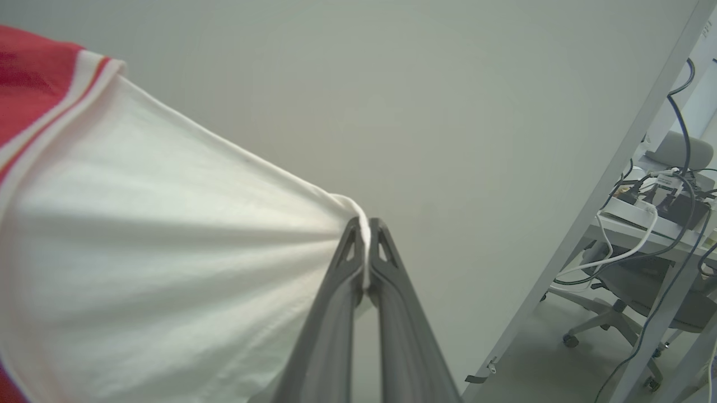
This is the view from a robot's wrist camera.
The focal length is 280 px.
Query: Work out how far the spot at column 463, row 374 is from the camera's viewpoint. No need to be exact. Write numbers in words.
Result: Fifty-one centimetres.
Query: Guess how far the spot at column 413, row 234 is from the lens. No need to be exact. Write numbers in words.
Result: Forty centimetres.
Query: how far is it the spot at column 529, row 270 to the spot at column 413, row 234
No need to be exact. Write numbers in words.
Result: Nineteen centimetres.
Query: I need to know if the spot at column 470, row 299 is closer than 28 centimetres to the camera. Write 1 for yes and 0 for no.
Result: 0
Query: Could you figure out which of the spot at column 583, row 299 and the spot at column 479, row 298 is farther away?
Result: The spot at column 583, row 299.
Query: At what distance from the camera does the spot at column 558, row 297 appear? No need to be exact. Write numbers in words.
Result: One hundred eighty-three centimetres.
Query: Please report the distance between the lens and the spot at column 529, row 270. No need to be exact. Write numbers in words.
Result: Forty-two centimetres.
